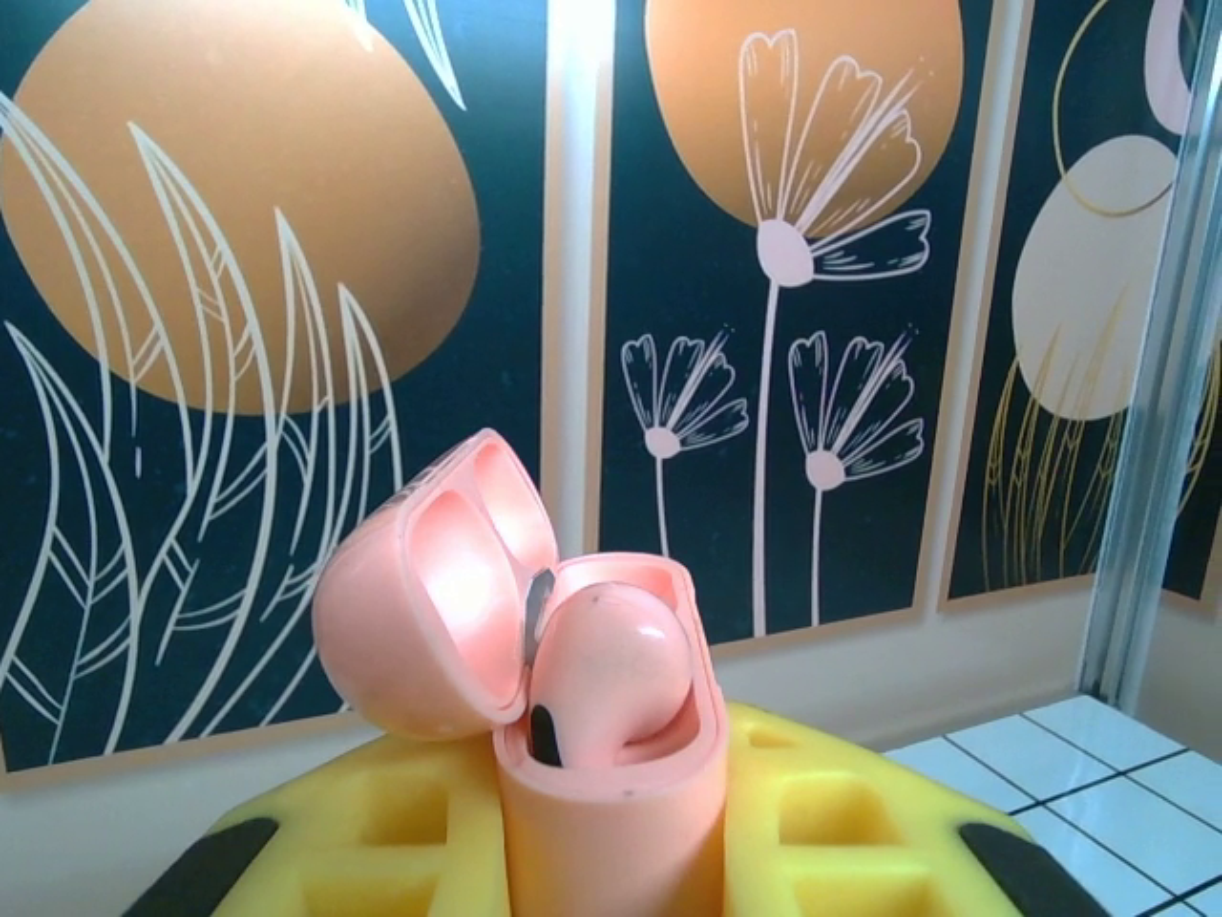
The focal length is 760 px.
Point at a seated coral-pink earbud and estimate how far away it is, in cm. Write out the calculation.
Pixel: (613, 663)
Edge pixels: (531, 675), (692, 675)
Apparent size = 692 - 531 = 161 px
Actual size ≈ 1.5 cm
Distance from the camera = focal length × actual size / apparent size = 760 × 1.5 / 161 = 7.1 cm
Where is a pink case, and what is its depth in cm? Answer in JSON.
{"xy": [422, 639], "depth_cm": 5.9}
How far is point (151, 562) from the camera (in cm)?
42.0
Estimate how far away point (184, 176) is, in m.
0.385
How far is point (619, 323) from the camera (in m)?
0.500
